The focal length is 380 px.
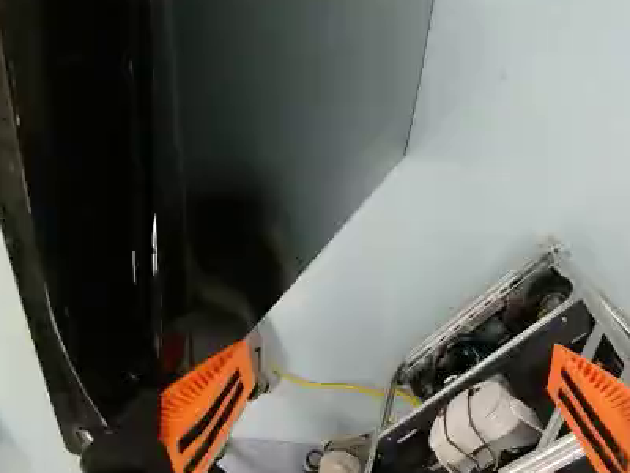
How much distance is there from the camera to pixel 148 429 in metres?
0.126

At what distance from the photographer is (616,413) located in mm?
104

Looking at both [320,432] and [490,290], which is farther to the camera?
[320,432]

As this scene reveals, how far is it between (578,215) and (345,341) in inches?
27.25

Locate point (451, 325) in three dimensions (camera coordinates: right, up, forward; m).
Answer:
(0.341, -0.225, 0.891)

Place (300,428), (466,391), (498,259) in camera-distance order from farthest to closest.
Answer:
(300,428) > (498,259) > (466,391)

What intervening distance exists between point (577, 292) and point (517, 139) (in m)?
0.377

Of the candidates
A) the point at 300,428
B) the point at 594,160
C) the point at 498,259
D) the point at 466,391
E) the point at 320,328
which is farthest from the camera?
the point at 300,428

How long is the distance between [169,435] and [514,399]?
55.7 cm

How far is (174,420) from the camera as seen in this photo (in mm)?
137

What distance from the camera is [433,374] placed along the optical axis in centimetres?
87.2

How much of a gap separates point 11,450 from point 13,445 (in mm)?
43

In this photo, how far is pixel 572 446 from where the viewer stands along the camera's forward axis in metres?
0.350

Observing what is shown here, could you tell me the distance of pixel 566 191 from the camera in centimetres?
75.6

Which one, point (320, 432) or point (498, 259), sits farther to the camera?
point (320, 432)

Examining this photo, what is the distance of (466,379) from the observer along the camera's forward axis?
2.082 ft

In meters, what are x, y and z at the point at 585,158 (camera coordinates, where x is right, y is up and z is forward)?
(0.576, 0.173, 0.725)

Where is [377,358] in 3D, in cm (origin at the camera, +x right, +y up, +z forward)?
(17.8, -35.6, 105.6)

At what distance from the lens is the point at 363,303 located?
1009 millimetres

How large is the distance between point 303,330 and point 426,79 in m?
0.726

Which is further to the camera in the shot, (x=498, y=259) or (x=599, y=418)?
(x=498, y=259)

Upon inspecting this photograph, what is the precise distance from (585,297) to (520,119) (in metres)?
0.418

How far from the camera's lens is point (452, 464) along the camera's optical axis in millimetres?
549
